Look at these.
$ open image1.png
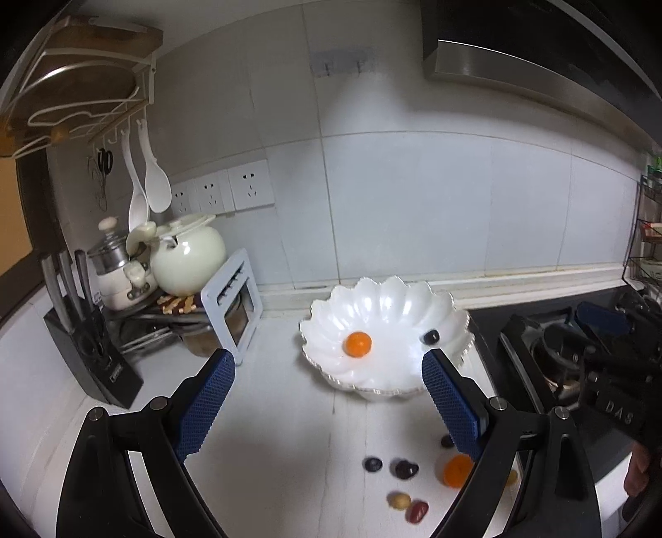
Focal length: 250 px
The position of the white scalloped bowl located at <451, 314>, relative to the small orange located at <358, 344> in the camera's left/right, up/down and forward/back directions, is 0.174 metres to the right, 0.042 metres up and 0.012 metres forward.
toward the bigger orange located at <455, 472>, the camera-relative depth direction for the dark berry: closer
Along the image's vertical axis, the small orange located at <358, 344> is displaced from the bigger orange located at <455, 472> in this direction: up.
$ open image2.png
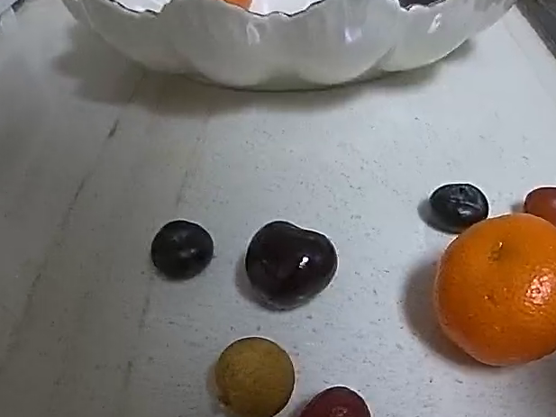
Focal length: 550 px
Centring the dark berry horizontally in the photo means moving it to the right.
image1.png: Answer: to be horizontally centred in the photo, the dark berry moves left.
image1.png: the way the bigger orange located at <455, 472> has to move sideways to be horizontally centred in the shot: left.
